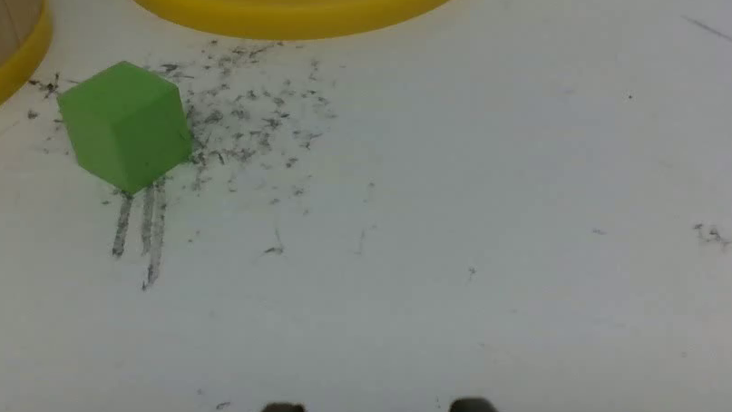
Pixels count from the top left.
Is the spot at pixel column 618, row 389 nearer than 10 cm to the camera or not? nope
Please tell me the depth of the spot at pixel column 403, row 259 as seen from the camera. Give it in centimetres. Depth: 30.0 cm.
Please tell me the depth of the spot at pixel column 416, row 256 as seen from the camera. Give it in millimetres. Depth: 301 mm.
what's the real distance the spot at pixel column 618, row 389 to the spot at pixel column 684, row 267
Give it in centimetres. Close to 6.2 cm.
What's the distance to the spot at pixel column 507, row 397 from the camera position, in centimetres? I'd estimate 25.3 cm.
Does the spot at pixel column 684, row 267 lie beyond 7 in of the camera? yep
